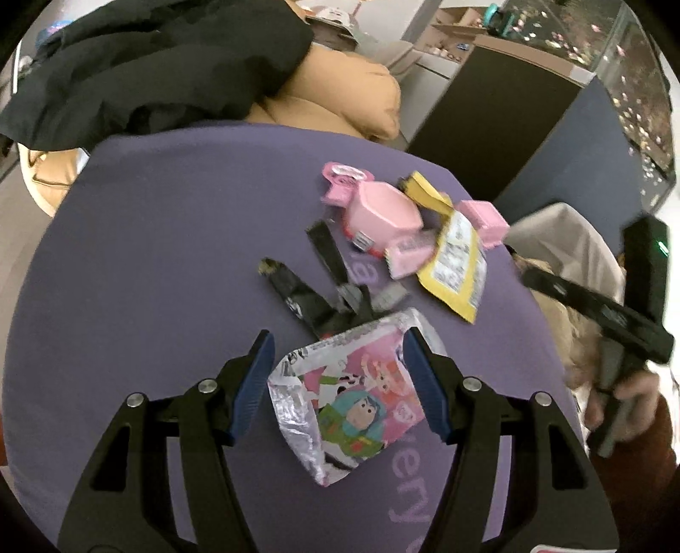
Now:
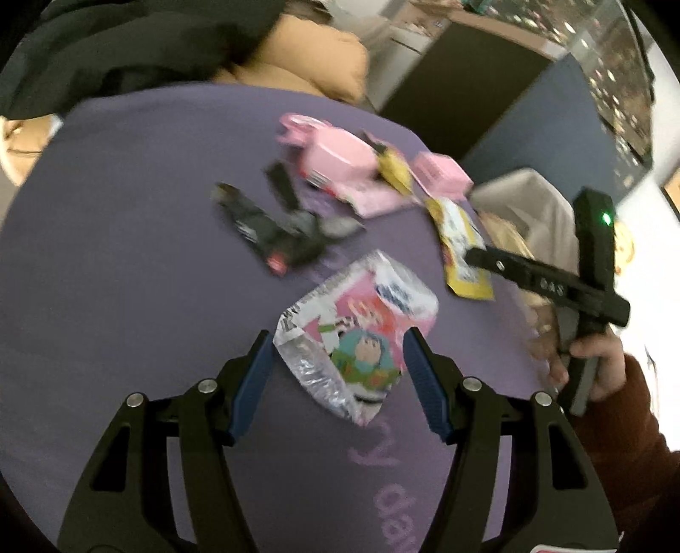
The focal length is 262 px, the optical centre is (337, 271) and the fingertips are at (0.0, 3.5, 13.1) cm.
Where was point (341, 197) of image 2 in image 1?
[384, 258]
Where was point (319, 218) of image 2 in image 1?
[368, 293]
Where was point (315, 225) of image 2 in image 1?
[365, 301]
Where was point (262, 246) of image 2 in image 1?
[313, 324]
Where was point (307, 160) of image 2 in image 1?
[351, 219]
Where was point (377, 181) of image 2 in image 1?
[420, 237]
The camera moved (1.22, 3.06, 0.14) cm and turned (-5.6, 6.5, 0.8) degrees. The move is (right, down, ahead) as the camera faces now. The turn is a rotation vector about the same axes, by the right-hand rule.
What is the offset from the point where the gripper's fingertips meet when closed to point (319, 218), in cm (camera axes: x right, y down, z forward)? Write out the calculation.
In image 1: (368, 293)
Lens distortion: small
Without the rotation = (368, 293) rotated by (5.6, -6.5, -0.8) degrees = (338, 267)
Shift in y = 267 − 218 = 49 px
Pixels from centre = 267 − 271 = -4 px
Depth = (focal length × move down − pixels from centre × move ahead) ÷ shift = (262 × 3.06 − (-4) × 0.14) ÷ 49 = (801.72 − (-0.56)) ÷ 49 = 802.28 ÷ 49 = 16.4 cm
Right of the camera = (x − centre x) × depth ÷ focal length = (319 − 337) × 16.4 ÷ 262 = -1.1 cm
Down from the camera = (y − centre y) × depth ÷ focal length = (218 − 271) × 16.4 ÷ 262 = -3.3 cm
Offset = (right, down, depth) − fingertips = (-1.1, -3.3, 16.4) − (0.0, 3.5, 13.1) = (-1.1, -6.8, 3.3) cm
Would closing now pinch that exact spot? no
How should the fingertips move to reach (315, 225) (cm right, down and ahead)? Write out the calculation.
In image 1: (365, 301)
Lens distortion: small
Without the rotation = (365, 301) rotated by (5.6, -6.5, -0.8) degrees = (335, 275)
Shift in y = 275 − 225 = 50 px
Pixels from centre = 275 − 271 = 4 px
Depth = (focal length × move down − pixels from centre × move ahead) ÷ shift = (262 × 3.06 − 4 × 0.14) ÷ 50 = (801.72 − 0.56) ÷ 50 = 801.16 ÷ 50 = 16.0 cm
Right of the camera = (x − centre x) × depth ÷ focal length = (315 − 337) × 16.0 ÷ 262 = -1.3 cm
Down from the camera = (y − centre y) × depth ÷ focal length = (225 − 271) × 16.0 ÷ 262 = -2.8 cm
Offset = (right, down, depth) − fingertips = (-1.3, -2.8, 16.0) − (0.0, 3.5, 13.1) = (-1.3, -6.3, 2.9) cm
Would closing now pinch that exact spot? no
